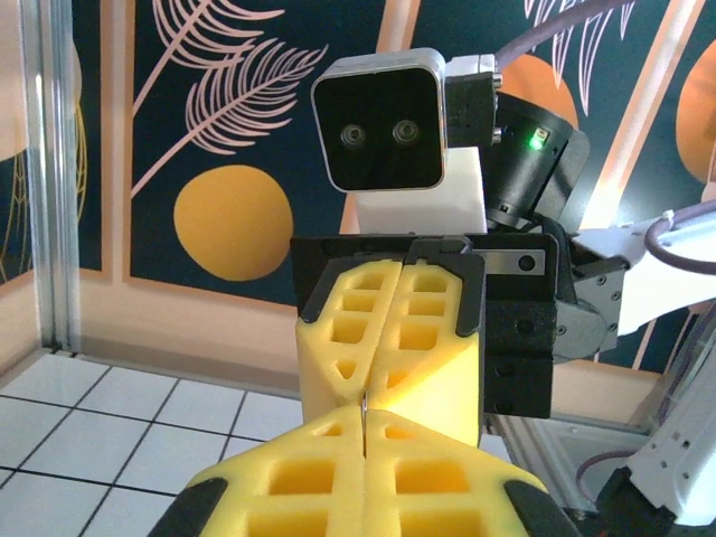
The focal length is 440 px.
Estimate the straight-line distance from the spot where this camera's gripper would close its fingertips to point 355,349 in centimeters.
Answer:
2.4

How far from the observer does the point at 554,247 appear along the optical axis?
160 mm

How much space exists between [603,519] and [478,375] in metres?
0.47

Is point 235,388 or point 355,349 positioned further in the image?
point 235,388

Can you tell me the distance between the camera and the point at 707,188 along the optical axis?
0.64 metres

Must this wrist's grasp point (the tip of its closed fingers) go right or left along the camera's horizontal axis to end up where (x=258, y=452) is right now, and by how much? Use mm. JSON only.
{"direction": "left", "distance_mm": 17}

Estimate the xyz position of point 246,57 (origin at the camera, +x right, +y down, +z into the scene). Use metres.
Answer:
(-0.143, -0.279, 0.575)

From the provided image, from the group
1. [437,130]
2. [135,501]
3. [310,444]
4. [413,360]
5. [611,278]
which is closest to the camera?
[310,444]

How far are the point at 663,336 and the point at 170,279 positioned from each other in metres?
0.81

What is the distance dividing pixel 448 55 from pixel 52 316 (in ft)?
2.29

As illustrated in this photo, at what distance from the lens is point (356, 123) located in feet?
0.49

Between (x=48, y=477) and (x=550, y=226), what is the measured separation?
0.55 metres

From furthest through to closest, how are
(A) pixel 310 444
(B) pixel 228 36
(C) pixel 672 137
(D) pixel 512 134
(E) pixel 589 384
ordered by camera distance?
(E) pixel 589 384, (C) pixel 672 137, (B) pixel 228 36, (D) pixel 512 134, (A) pixel 310 444

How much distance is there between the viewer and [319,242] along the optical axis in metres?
0.17

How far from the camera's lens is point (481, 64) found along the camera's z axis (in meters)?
0.14

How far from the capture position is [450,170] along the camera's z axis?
160 millimetres

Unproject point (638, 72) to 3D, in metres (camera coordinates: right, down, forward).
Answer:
(0.375, -0.264, 0.582)

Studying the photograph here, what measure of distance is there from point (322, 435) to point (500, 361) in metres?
0.10

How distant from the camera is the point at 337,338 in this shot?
124mm

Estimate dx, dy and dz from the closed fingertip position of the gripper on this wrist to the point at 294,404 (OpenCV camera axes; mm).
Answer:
(-92, 164, 565)

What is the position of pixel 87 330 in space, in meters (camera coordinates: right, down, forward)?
(-0.439, 0.098, 0.720)

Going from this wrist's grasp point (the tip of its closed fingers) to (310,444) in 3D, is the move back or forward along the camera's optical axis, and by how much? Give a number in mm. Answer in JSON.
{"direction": "back", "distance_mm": 19}

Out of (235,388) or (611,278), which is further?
(235,388)

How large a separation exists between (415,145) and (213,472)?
117 mm

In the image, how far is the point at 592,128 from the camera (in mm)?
608

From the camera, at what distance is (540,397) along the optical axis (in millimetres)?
161

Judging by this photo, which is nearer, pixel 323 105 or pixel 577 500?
pixel 323 105
